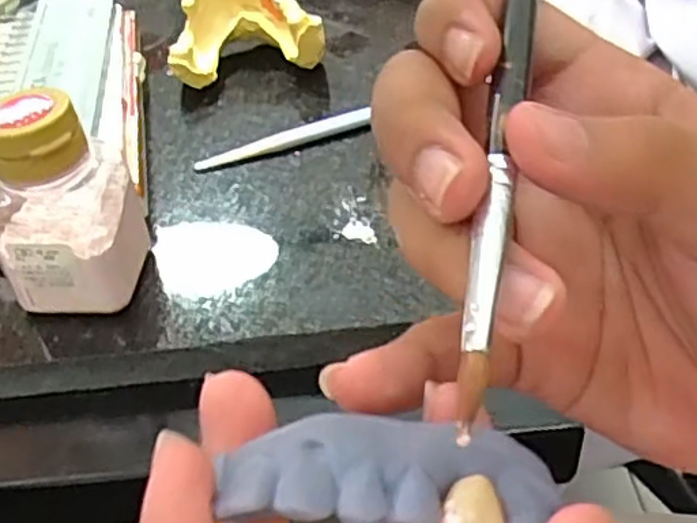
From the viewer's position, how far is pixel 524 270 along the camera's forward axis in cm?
12.3

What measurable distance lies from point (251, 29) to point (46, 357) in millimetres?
193

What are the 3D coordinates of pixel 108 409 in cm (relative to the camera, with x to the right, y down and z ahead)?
(-8.5, 5.2, 27.7)

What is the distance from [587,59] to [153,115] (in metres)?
0.237

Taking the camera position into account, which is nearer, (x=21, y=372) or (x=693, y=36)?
(x=21, y=372)

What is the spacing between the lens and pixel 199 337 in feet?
0.846

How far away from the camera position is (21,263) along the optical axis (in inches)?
9.84

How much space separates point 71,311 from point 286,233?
8.1 centimetres

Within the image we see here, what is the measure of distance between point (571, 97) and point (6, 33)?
0.298 m

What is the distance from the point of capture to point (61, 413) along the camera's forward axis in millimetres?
277

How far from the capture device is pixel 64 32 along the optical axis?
14.00 inches

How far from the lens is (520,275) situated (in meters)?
0.122

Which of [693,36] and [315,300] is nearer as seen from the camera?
[315,300]

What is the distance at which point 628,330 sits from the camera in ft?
0.557

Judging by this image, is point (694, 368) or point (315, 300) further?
point (315, 300)

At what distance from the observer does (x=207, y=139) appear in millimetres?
340

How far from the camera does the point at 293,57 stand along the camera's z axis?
1.187 ft

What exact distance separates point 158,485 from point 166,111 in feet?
0.914

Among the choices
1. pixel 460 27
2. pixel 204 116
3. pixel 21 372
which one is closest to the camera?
pixel 460 27

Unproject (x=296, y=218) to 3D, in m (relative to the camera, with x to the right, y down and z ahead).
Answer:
(-0.020, -0.016, 0.300)

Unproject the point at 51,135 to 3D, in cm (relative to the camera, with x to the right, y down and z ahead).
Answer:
(-8.8, -3.7, 23.0)

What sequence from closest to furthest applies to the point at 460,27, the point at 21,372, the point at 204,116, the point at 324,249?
the point at 460,27 < the point at 21,372 < the point at 324,249 < the point at 204,116

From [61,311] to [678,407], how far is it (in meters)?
0.195
